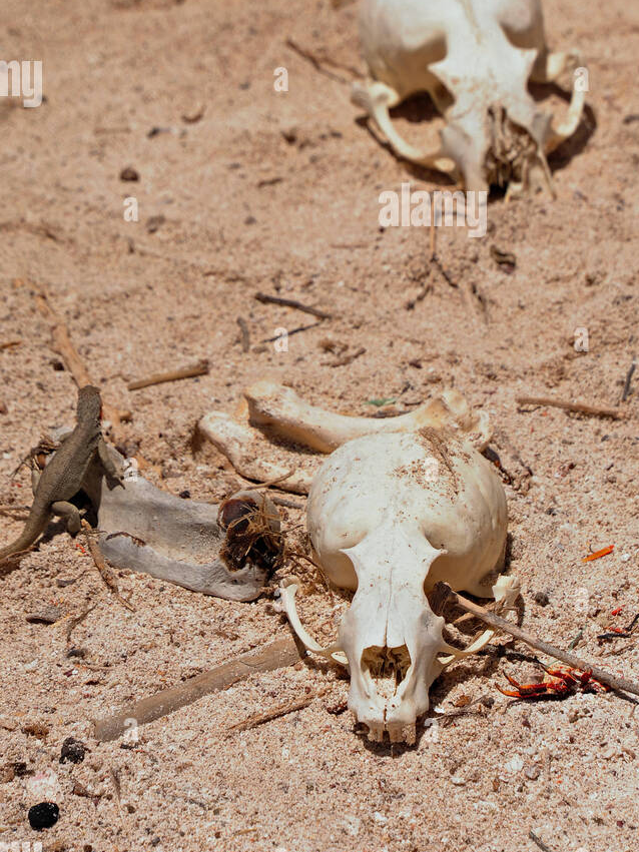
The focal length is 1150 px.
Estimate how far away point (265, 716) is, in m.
2.846
